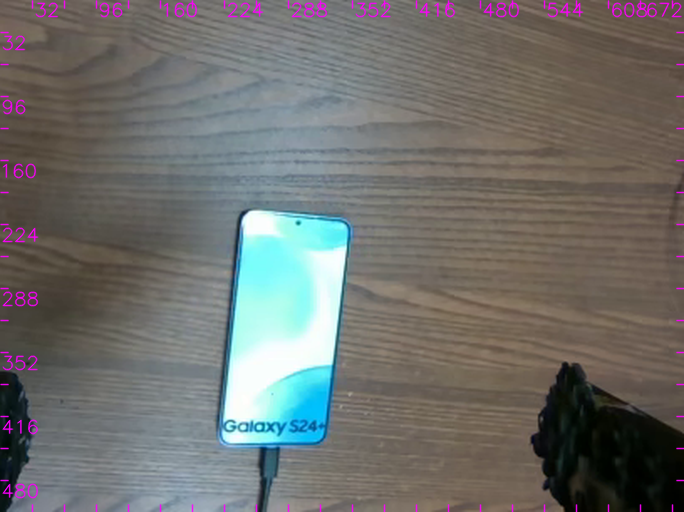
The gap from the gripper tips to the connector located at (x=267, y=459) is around 30.8 cm.
